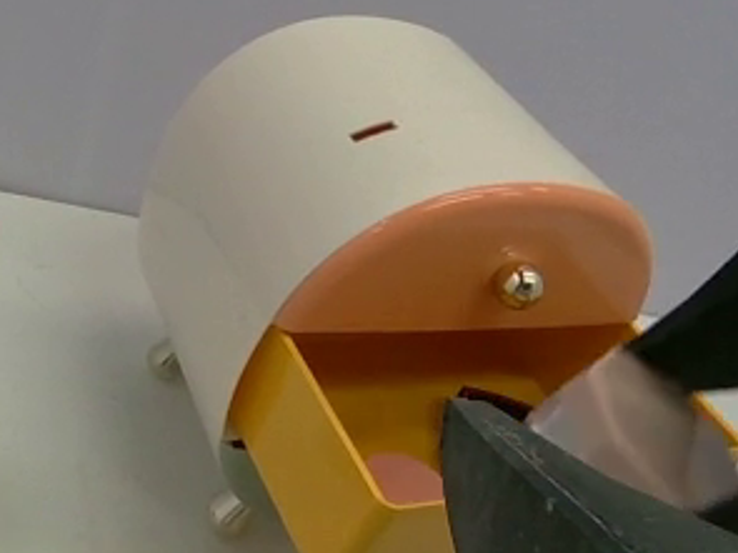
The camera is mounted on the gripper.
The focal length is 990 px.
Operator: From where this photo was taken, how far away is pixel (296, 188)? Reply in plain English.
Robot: That's 457 millimetres.
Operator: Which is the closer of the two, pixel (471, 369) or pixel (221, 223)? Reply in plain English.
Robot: It looks like pixel (221, 223) is nearer.
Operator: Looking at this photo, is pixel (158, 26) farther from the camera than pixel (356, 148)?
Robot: Yes.
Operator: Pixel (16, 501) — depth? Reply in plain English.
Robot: Approximately 513 millimetres.
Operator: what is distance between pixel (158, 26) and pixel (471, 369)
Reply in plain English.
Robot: 317 millimetres or so.
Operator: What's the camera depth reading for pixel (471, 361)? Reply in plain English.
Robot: 574 millimetres, roughly.
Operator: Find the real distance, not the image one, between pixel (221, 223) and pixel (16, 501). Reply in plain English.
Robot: Roughly 192 millimetres.
